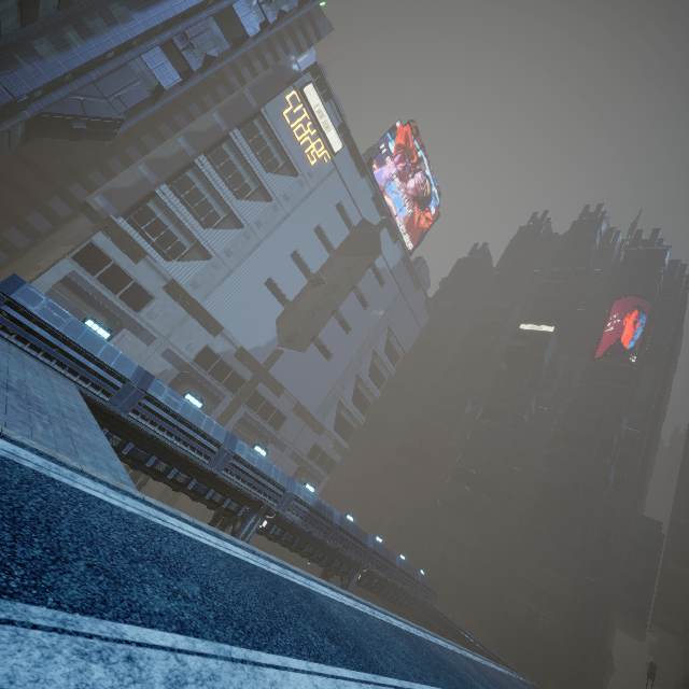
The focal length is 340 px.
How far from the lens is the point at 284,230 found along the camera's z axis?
49.0 meters

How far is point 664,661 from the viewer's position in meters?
53.7

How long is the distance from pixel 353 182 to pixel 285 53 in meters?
29.0

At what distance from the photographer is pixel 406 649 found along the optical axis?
9.56 m

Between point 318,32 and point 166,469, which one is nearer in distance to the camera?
point 166,469

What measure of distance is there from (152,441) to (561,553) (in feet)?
170

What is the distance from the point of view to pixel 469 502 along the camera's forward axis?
170 feet

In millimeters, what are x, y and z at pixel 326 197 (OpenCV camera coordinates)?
(-2749, -22741, 53312)

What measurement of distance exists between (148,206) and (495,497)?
6108cm

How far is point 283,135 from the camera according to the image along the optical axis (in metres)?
46.9

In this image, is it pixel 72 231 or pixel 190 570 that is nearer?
pixel 190 570

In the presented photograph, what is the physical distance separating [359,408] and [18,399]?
6065 centimetres

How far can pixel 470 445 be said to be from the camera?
57656 millimetres

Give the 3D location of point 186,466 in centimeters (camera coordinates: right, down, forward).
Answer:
(-819, 635, 1789)

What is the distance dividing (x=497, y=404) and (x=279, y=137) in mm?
54790

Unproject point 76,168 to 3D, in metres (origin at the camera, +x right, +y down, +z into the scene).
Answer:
(-34.53, -22.72, 44.47)

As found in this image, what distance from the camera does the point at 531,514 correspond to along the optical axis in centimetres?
5028

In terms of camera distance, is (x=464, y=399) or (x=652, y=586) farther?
(x=464, y=399)

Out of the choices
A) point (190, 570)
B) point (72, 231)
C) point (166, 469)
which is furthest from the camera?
point (72, 231)

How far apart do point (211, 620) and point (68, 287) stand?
3958 cm

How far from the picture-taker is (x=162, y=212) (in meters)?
38.6

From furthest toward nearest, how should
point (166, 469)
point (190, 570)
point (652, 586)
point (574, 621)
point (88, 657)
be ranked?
point (652, 586)
point (574, 621)
point (166, 469)
point (190, 570)
point (88, 657)

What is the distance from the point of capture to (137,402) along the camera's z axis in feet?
51.1
